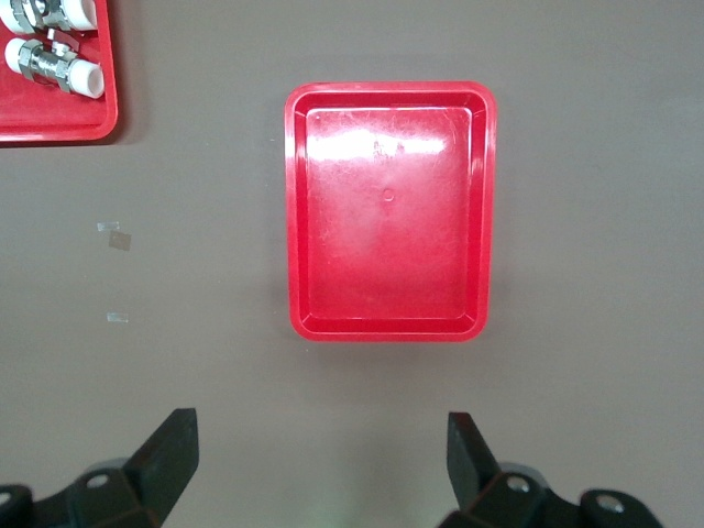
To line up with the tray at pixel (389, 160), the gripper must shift right.
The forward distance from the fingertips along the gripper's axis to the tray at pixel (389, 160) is 16.4 inches.
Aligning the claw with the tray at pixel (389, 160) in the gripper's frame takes 2.4 inches to the right and 6.0 inches up.
